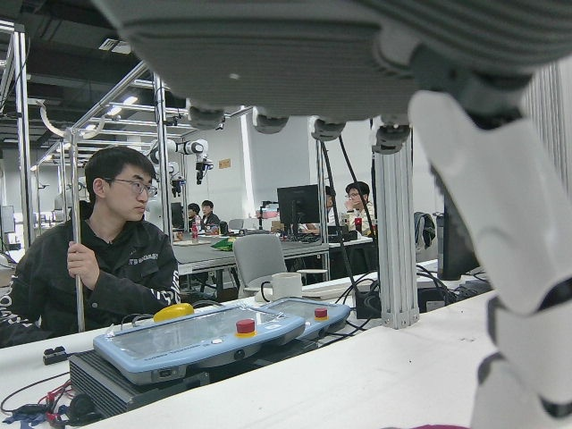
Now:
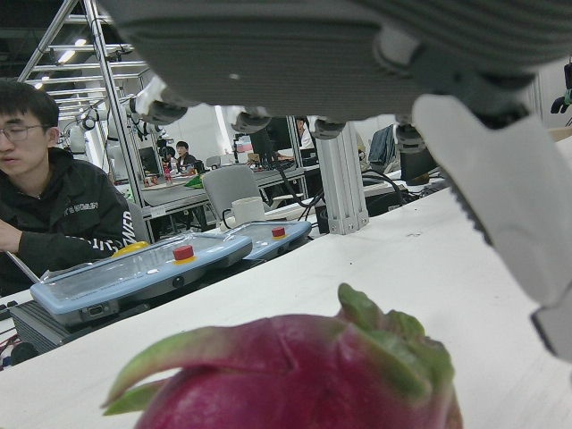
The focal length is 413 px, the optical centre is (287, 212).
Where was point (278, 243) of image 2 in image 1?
[320, 325]
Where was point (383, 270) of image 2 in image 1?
[445, 374]
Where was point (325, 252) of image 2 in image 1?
[382, 345]
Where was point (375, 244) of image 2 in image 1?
[430, 344]
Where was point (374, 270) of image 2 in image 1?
[435, 372]
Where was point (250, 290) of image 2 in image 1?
[316, 376]
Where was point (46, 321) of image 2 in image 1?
[110, 375]
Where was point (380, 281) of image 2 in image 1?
[445, 386]
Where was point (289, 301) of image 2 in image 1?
[358, 393]
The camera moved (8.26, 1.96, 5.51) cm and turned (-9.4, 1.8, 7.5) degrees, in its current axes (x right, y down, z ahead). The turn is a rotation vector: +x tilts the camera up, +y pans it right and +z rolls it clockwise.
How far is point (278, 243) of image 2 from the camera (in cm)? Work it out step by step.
In image 1: (320, 325)
Lens distortion: small
With the camera's turn undone = (320, 325) rotated by (9.4, -1.8, -7.5) degrees = (316, 250)
Shift in x = 316 − 278 = 38 px
Pixels from centre = 316 − 287 = 29 px
Depth = (focal length × move right − pixels from centre × move ahead) ÷ shift = (413 × 8.26 − 29 × 5.51) ÷ 38 = (3411.38 − 159.79) ÷ 38 = 3251.59 ÷ 38 = 85.6 cm
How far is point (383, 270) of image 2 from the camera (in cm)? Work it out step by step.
In image 1: (445, 374)
Lens distortion: small
With the camera's turn undone = (445, 374) rotated by (9.4, -1.8, -7.5) degrees = (438, 279)
Shift in x = 438 − 383 = 55 px
Pixels from centre = 438 − 287 = 151 px
Depth = (focal length × move right − pixels from centre × move ahead) ÷ shift = (413 × 8.26 − 151 × 5.51) ÷ 55 = (3411.38 − 832.01) ÷ 55 = 2579.37 ÷ 55 = 46.9 cm
